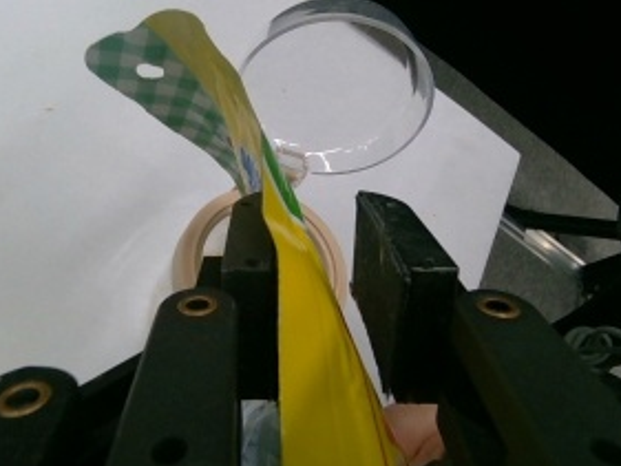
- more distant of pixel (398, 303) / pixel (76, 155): Pixel (76, 155)
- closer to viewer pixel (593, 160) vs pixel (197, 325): Pixel (197, 325)
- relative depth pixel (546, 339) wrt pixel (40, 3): -24.8 centimeters
